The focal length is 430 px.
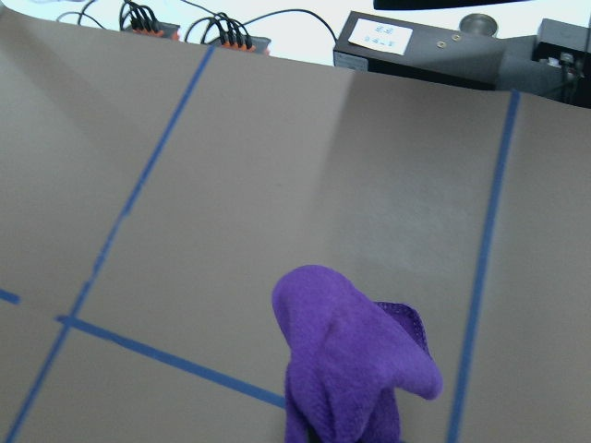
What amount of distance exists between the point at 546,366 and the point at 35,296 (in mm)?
531

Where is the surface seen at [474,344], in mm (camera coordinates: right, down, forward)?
(165, 116, 398)

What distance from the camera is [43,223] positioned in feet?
1.71

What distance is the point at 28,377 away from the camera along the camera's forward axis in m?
0.45

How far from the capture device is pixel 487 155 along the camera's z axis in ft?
1.55

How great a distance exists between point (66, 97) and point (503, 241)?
0.59 m

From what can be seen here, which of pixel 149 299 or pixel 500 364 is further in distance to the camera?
pixel 149 299

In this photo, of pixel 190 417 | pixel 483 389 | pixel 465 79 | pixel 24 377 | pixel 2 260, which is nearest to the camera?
pixel 483 389

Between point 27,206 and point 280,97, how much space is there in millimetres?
347

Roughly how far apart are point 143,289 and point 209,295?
7.6cm

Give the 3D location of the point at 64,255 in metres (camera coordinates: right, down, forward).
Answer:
(-0.272, 0.041, 0.499)

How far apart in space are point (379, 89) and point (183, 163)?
260 millimetres

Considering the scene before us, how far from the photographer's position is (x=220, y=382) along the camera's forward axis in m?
0.42

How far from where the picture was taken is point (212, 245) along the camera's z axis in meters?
0.48

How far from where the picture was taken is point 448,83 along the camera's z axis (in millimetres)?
576

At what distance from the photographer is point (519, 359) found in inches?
15.25

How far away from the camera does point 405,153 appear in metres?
0.49

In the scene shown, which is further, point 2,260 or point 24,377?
point 2,260

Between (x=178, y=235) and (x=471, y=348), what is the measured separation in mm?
327

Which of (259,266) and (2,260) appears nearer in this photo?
(259,266)

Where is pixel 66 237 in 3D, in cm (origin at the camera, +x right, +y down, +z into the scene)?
(-27.5, 2.1, 50.8)

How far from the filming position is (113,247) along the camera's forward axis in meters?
0.49

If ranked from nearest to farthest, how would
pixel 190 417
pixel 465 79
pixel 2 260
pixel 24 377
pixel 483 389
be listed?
pixel 483 389 → pixel 190 417 → pixel 24 377 → pixel 2 260 → pixel 465 79
